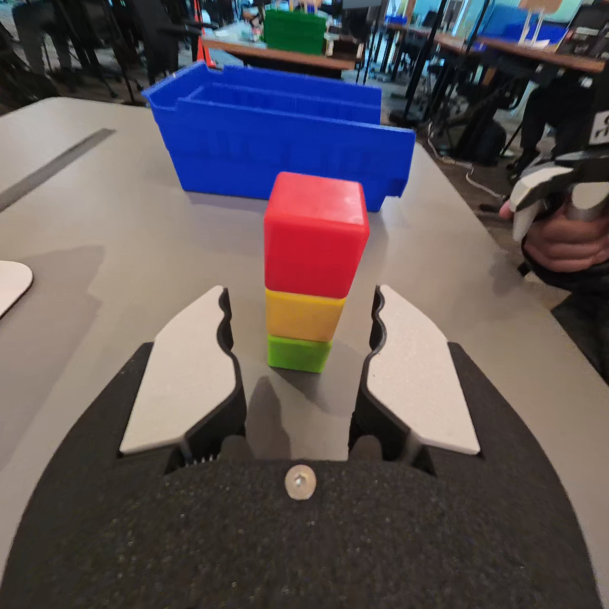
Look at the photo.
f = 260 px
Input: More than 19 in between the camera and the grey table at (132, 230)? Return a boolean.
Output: False
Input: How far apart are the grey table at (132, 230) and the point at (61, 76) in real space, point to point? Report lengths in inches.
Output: Straight line: 161.0 in.
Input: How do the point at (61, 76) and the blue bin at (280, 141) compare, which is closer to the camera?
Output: The blue bin at (280, 141) sits closer.
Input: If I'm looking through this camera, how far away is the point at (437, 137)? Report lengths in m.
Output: I'd estimate 2.951 m.
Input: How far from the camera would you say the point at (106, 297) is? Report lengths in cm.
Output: Roughly 21.5 cm.
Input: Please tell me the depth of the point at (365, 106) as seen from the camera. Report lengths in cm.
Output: About 41.4 cm from the camera.
